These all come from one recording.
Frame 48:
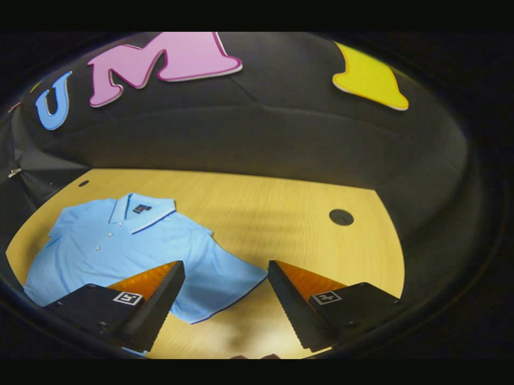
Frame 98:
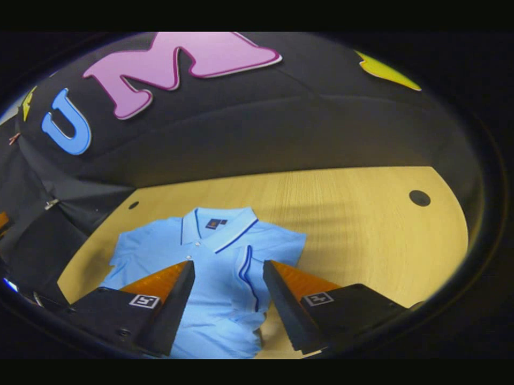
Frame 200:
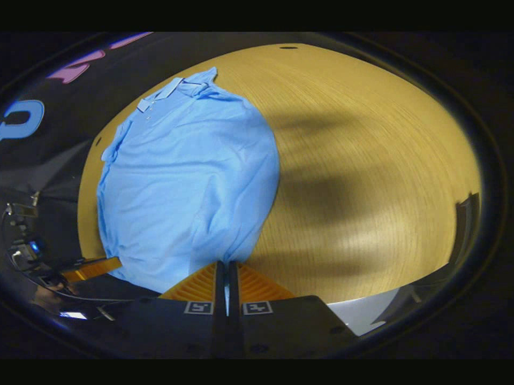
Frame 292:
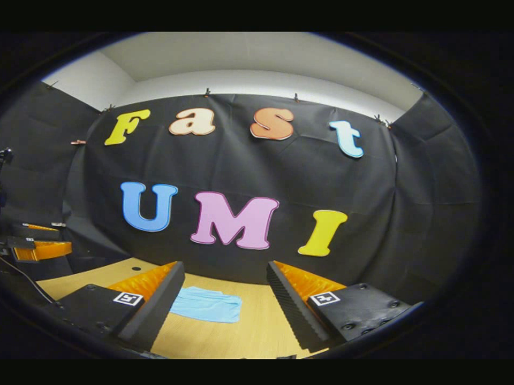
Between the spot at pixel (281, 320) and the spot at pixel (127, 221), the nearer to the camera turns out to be the spot at pixel (281, 320).
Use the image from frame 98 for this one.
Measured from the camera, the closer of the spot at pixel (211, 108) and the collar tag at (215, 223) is the spot at pixel (211, 108).
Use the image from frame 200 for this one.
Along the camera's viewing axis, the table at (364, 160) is 146 millimetres out.
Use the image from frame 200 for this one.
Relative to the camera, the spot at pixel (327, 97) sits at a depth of 177 millimetres.
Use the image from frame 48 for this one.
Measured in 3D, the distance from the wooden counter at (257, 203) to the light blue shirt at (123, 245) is 309 millimetres.
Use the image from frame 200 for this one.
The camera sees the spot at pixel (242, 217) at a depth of 167 millimetres.
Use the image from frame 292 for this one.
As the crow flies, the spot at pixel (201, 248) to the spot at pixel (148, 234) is 301 millimetres.
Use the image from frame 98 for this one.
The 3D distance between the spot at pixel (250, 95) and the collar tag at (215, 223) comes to 307 millimetres.
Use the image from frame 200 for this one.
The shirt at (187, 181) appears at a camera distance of 207 millimetres.
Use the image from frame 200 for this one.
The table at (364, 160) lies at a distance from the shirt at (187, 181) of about 211 millimetres.
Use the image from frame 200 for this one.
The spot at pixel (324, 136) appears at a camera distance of 167 millimetres.
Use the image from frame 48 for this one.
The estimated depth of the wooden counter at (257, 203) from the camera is 389 millimetres.
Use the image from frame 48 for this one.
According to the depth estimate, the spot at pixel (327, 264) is 258 millimetres from the camera.
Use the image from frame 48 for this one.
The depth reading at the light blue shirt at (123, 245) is 245 millimetres.
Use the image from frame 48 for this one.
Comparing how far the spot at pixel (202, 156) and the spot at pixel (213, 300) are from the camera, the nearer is the spot at pixel (213, 300).
